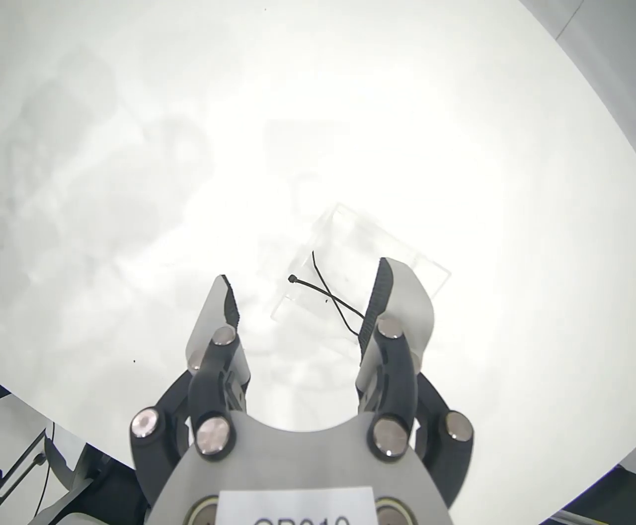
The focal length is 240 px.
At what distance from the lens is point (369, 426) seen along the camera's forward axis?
0.062m

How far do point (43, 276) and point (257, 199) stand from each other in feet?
0.700

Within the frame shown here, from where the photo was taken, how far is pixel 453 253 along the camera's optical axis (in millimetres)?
201

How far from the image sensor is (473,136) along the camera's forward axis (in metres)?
0.176

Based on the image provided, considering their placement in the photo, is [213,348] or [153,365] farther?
[153,365]

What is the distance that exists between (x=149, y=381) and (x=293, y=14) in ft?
1.116

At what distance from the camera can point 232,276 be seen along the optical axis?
0.692 feet

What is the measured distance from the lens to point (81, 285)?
214mm

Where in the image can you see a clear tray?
(397,253)

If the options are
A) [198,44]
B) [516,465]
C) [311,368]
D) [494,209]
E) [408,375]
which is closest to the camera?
[408,375]

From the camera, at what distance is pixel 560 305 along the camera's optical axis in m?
0.210

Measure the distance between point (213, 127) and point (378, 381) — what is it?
0.197 metres

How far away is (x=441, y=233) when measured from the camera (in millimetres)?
197

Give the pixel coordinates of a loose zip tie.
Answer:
(334,299)

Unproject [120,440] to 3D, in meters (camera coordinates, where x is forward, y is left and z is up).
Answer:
(0.262, 0.212, -0.201)

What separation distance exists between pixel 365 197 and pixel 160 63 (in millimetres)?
182

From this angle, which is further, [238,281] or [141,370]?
[141,370]

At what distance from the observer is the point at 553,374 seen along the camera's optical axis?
0.230 m

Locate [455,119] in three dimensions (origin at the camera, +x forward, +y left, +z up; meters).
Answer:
(0.174, -0.111, 0.108)
